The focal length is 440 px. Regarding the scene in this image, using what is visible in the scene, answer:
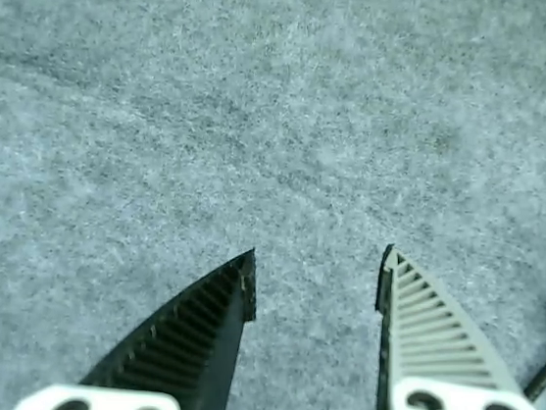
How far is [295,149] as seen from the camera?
0.505ft

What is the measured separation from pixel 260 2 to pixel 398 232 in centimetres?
9.4

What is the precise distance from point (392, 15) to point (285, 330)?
117mm

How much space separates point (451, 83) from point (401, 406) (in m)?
0.12

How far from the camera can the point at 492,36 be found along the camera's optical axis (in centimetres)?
15.9

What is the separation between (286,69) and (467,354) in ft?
0.35

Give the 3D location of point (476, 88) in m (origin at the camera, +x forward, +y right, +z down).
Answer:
(0.159, 0.073, -0.042)

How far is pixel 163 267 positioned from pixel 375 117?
0.09m

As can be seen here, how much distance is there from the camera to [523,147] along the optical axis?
0.16 meters

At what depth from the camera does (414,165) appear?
0.515 feet

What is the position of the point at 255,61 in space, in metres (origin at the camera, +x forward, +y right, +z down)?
(0.153, -0.006, -0.049)

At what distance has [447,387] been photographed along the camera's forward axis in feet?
0.25

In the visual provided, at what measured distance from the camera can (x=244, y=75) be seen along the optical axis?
6.00 inches

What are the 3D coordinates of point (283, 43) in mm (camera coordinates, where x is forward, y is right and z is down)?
(153, 4, -56)

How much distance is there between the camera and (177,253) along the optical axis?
0.15 meters

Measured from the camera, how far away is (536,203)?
0.16 meters

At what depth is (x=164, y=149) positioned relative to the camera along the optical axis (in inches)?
5.93

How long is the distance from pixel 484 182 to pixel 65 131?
5.76 inches
